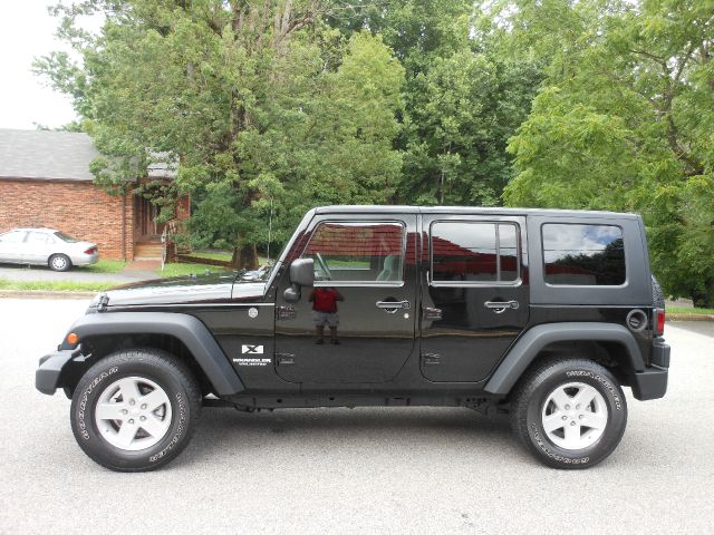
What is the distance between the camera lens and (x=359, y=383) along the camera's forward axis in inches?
166

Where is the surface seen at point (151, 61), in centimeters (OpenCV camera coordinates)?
(-600, -600, 1725)

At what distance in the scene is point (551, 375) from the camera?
4191mm

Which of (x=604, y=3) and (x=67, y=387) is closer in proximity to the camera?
(x=67, y=387)

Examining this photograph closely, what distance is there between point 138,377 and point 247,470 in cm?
97

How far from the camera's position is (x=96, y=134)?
18844 mm

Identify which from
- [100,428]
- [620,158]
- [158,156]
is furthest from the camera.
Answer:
[158,156]

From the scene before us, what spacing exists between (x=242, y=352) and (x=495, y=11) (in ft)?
44.1

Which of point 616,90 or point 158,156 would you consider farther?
point 158,156

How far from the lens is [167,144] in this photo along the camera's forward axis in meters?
17.9

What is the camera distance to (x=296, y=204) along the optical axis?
1973cm

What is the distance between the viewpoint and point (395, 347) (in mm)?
4199

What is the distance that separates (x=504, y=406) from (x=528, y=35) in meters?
12.2

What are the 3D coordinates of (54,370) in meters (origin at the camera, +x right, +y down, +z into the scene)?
(-2.04, 0.70, 3.99)

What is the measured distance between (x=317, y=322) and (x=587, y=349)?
206 cm

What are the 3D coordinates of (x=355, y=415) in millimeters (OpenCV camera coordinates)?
(-15, 1330, 5324)

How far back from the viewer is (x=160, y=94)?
18016 mm

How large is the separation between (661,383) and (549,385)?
851mm

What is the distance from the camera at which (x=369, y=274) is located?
4.21 metres

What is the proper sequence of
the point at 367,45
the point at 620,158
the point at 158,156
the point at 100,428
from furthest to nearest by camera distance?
the point at 367,45 → the point at 158,156 → the point at 620,158 → the point at 100,428

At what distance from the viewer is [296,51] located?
1850cm

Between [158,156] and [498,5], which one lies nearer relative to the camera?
[498,5]

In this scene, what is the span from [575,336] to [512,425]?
80cm
